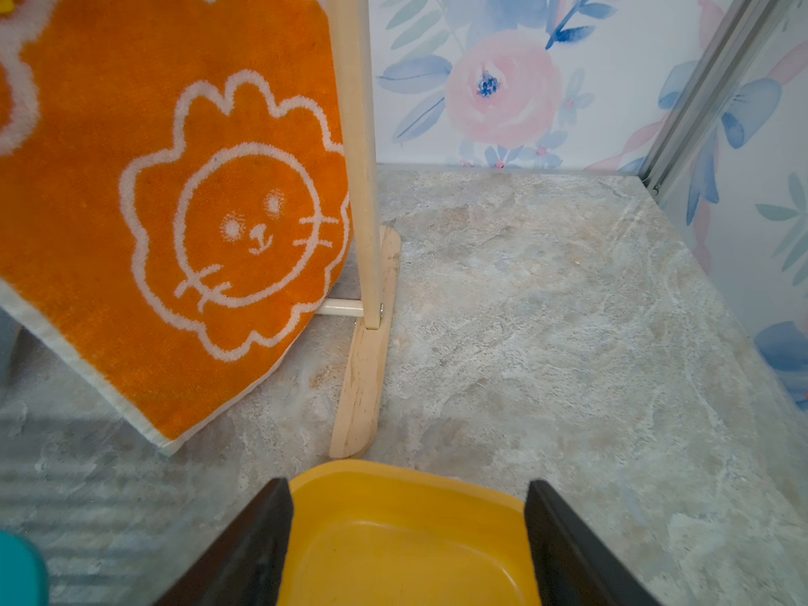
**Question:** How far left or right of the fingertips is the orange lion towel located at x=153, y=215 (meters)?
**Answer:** Maybe 0.126 m to the left.

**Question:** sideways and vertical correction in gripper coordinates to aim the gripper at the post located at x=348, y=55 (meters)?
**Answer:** Shift 0.031 m to the left and 0.112 m up.

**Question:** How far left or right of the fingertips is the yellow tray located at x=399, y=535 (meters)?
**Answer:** Maybe 0.012 m to the left.

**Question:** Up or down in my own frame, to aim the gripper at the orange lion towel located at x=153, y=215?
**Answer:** The gripper should go up.

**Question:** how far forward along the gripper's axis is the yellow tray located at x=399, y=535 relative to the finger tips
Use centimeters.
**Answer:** 6.6 cm from the fingertips.

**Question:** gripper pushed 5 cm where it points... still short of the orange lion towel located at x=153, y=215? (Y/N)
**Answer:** Y

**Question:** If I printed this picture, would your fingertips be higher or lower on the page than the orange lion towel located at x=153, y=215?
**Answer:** The fingertips are lower in the picture.

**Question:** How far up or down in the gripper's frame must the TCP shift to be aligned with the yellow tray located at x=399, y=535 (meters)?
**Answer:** Shift 0.127 m down.

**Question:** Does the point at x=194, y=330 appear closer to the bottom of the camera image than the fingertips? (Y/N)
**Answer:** N.

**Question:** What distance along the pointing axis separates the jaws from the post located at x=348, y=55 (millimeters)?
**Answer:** Around 114 mm forward.

